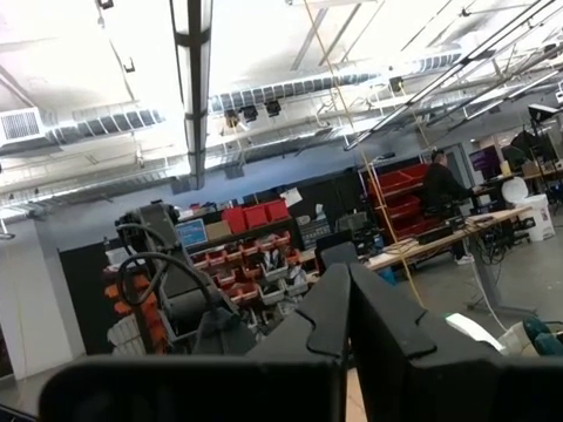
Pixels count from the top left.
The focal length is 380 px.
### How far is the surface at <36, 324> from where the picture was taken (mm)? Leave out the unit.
4833

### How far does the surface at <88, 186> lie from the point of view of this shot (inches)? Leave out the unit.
178.8

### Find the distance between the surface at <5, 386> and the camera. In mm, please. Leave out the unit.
4680

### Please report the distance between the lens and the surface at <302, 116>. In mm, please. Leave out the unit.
4872

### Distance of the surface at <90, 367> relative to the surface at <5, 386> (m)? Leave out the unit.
6.053

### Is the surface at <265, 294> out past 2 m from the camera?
yes

